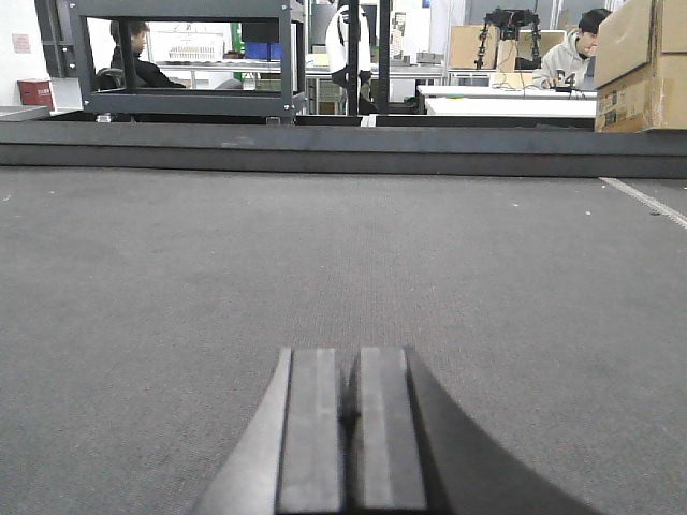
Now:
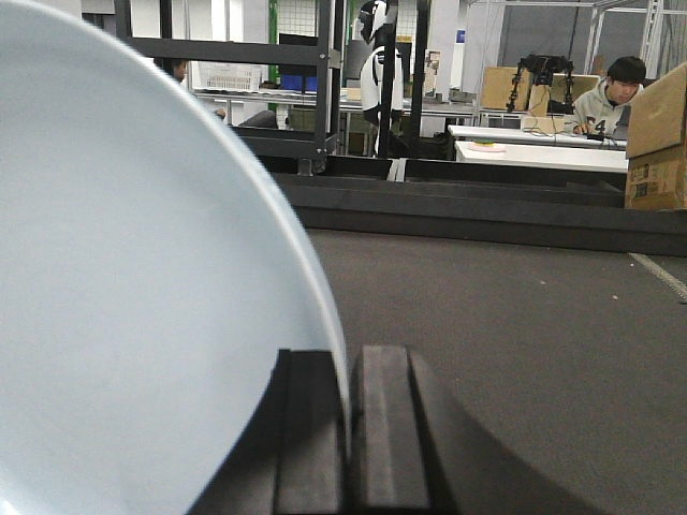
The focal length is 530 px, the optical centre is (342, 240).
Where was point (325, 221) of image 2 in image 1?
[296, 164]
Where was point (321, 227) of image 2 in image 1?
[292, 171]
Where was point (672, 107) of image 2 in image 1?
[638, 28]
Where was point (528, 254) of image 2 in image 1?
[501, 183]
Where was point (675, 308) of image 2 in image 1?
[648, 218]
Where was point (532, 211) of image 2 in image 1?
[504, 141]
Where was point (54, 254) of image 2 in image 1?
out of view
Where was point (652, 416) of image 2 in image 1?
[629, 306]
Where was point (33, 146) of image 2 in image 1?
out of view
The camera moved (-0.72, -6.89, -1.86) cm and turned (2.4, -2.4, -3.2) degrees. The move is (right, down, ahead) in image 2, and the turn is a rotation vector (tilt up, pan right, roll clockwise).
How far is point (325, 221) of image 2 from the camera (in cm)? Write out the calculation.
Same point in image 1: (296, 164)
Lens distortion: small
Without the rotation = (296, 164) rotated by (-2.4, 2.4, 3.2) degrees = (322, 185)
Disparity in y = 185 - 221 = -36 px
Pixels from centre = 185 - 240 = -55 px
Depth = (focal length · move down - pixels from centre · move ahead) / disparity = (530 · (-6.89) - (-55) · (-1.86)) / (-36) = (-3651.7 - 102.3) / (-36) = -3754 / (-36) = 104.3 cm
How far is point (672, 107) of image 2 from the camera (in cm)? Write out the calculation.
Same point in image 1: (638, 28)
Lens distortion: small
Without the rotation = (638, 28) rotated by (-2.4, 2.4, 3.2) degrees = (674, 66)
Disparity in y = 66 - 107 = -41 px
Pixels from centre = 66 - 240 = -174 px
Depth = (focal length · move down - pixels from centre · move ahead) / disparity = (530 · (-6.89) - (-174) · (-1.86)) / (-41) = (-3651.7 - 323.64) / (-41) = -3975.34 / (-41) = 97.0 cm
